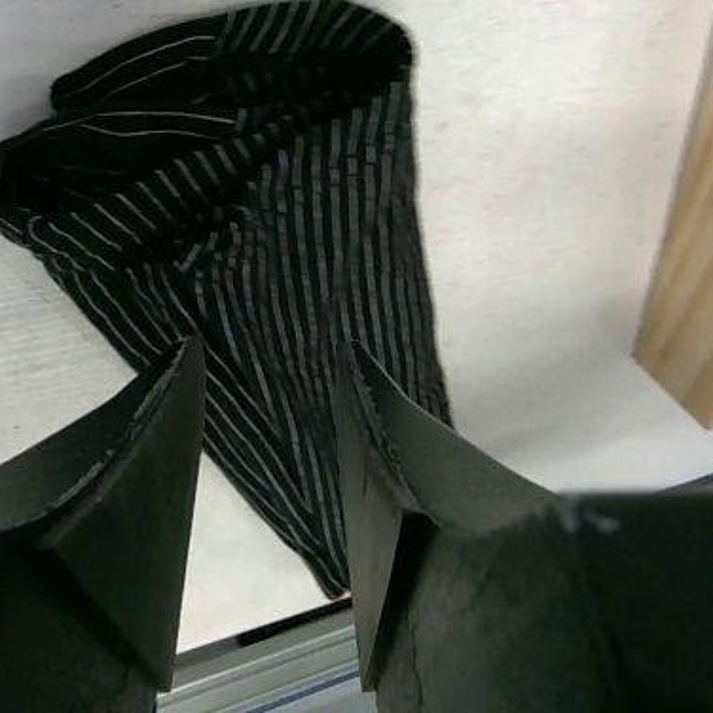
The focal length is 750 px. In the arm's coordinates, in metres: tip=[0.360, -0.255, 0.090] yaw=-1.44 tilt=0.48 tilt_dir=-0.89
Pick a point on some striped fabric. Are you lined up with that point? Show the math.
Striped fabric: at (215, 190)
Where the gripper would land: (183, 196)
Gap right in the image: about 0.008 m
Gap up in the image: about 0.000 m
Image right, in the arm's axes = (cos(yaw), sin(yaw)) = (cos(-1.44), sin(-1.44)) = (0.130, -0.991)
Image up, in the arm's axes = (-sin(yaw), cos(yaw)) = (0.991, 0.130)
Move = gap right * image right + gap up * image up = 0.008 * (0.130, -0.991) + 0.000 * (0.991, 0.130) = (0.001, -0.008) m
Goal = tip + move = (0.360, -0.255) + (0.001, -0.008) = (0.361, -0.263) m
Distance to move = sqrt(0.001^2 + (-0.008)^2) = 0.008 m
Lined up (within 0.02 m)? 0.008 < 0.02, so yes
